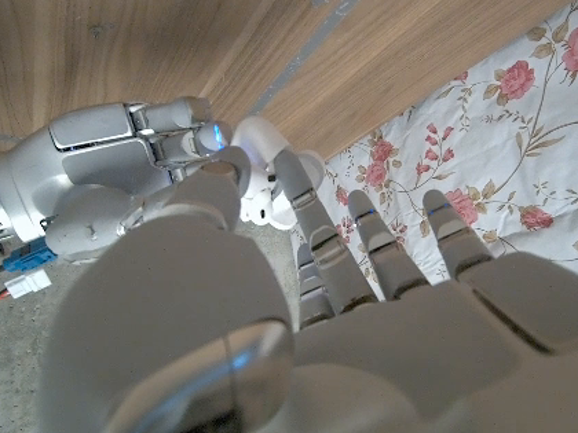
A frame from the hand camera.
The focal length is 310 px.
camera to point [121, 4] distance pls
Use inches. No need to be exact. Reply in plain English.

The distance from the camera to point [121, 4] is 13 in.

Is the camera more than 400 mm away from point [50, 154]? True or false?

False

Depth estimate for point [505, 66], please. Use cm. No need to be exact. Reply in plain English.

From where the picture was taken, point [505, 66] is about 45 cm away.

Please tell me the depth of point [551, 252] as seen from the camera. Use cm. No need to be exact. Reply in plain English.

In this image, the depth of point [551, 252] is roughly 40 cm.

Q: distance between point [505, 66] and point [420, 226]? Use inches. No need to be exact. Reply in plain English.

From point [505, 66] to point [420, 226] it is 11 in.

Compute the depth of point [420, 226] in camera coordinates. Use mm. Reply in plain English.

From the viewpoint of this photo, point [420, 226] is 573 mm away.

